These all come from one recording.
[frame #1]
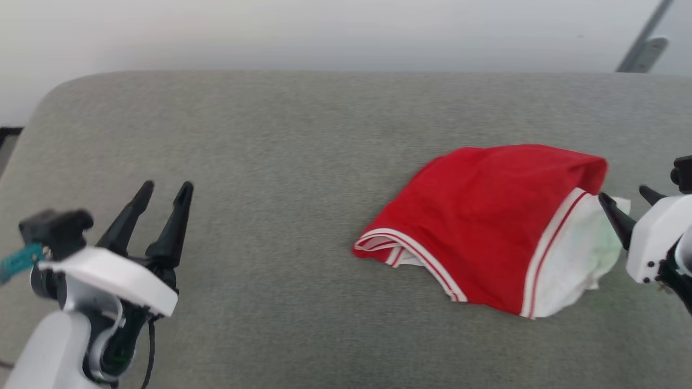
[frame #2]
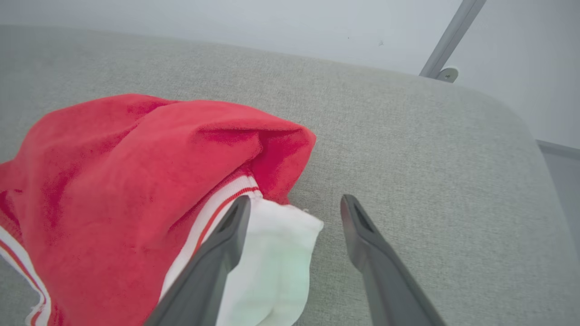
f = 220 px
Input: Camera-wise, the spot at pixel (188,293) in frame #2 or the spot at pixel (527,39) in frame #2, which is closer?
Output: the spot at pixel (188,293) in frame #2
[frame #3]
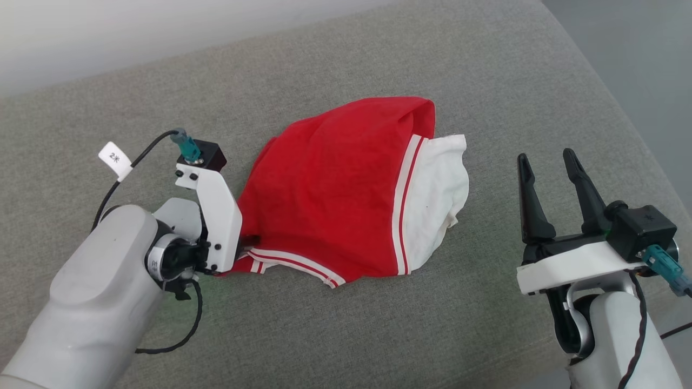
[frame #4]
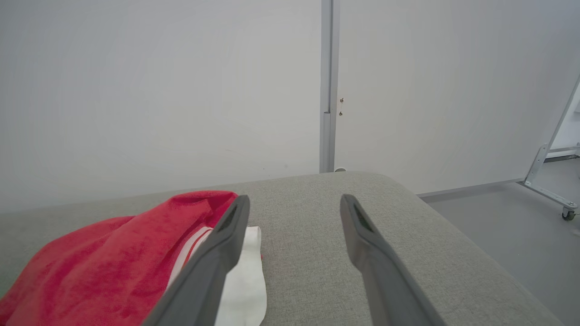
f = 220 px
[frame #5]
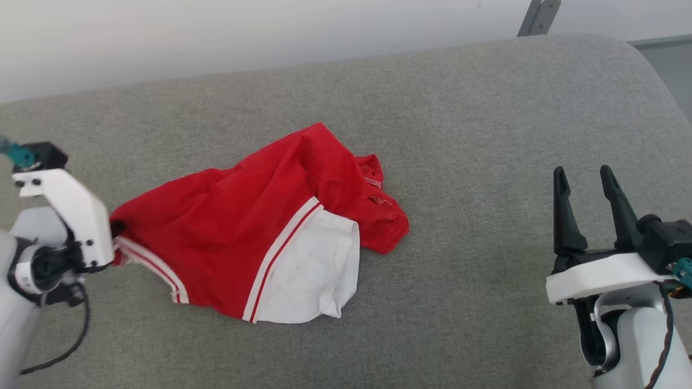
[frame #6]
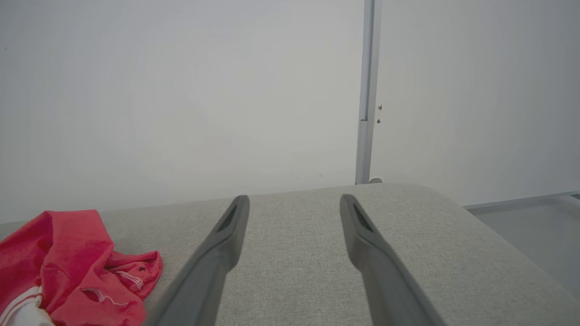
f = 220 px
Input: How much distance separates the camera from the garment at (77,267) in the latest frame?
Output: approx. 22.0 cm
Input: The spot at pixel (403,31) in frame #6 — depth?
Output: approx. 56.5 cm
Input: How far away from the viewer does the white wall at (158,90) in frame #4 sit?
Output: approx. 51.8 cm
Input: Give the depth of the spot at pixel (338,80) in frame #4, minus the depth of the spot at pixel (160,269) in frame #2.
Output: 49.1 cm
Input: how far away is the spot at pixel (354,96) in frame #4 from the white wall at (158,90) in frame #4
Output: approx. 52.1 cm
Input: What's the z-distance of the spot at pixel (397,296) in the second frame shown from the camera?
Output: approx. 6.2 cm
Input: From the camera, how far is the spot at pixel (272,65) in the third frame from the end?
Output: approx. 55.4 cm
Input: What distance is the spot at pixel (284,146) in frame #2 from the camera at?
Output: approx. 14.3 cm
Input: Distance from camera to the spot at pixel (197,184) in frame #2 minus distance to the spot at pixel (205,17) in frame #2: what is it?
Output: approx. -32.6 cm
